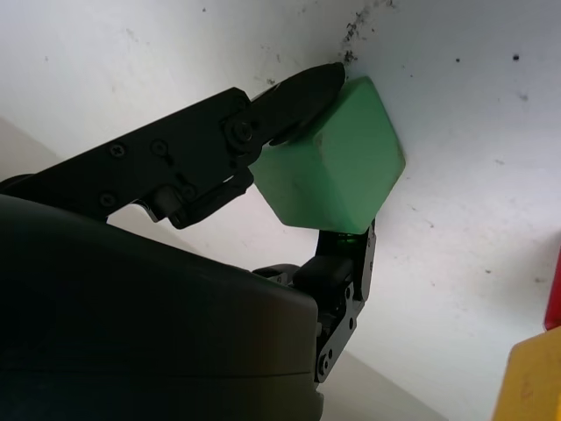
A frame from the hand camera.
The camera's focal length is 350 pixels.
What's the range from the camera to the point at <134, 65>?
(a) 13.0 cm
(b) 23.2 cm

(b)

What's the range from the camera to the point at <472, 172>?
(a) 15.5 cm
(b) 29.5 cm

(a)

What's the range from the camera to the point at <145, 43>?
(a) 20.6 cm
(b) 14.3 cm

(a)

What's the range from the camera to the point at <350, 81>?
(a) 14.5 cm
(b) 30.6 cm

(a)

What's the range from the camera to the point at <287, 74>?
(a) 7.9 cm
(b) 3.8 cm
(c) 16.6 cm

(c)

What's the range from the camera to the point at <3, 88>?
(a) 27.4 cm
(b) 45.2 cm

(b)

